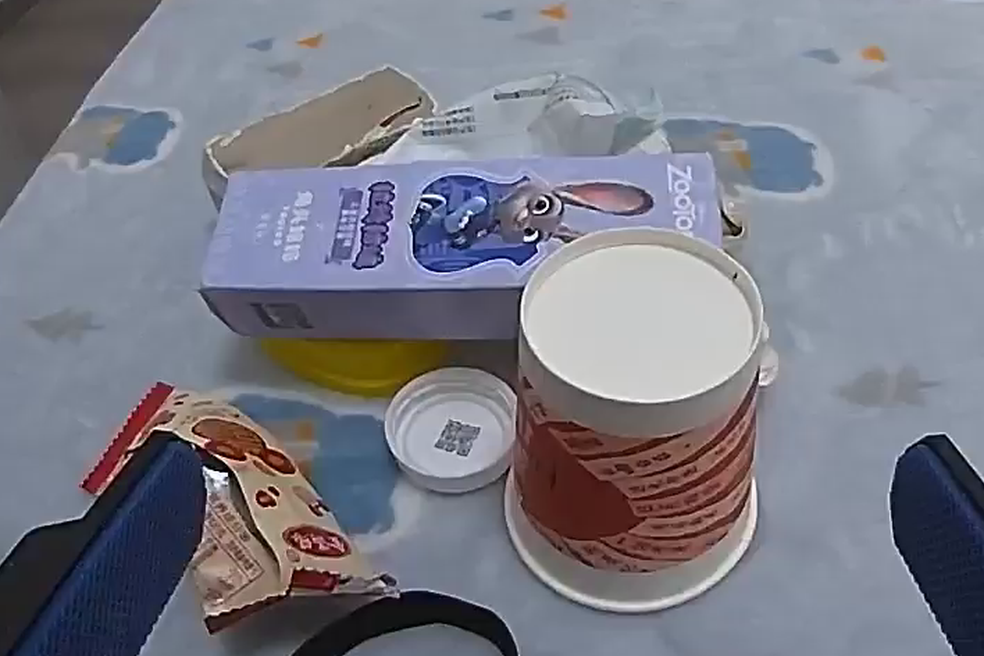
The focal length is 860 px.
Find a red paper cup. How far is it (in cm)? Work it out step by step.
Position in the image: (631, 502)
Edges: (521, 413), (755, 426)
Size in pixels = √((755 − 521)² + (426 − 413)²) = 234 px
True size ≈ 5.2 cm
Depth = focal length × true size ÷ size in pixels = 860 × 5.2 ÷ 234 = 19.1 cm
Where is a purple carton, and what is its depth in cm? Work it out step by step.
Position in the image: (430, 252)
Edges: (458, 163), (464, 338)
Size in pixels = √((464 − 458)² + (338 − 163)²) = 175 px
True size ≈ 5.0 cm
Depth = focal length × true size ÷ size in pixels = 860 × 5.0 ÷ 175 = 24.6 cm
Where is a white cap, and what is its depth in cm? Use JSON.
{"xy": [453, 427], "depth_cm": 25.1}
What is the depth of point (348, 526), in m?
0.226
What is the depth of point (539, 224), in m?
0.232
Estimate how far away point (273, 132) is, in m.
0.288
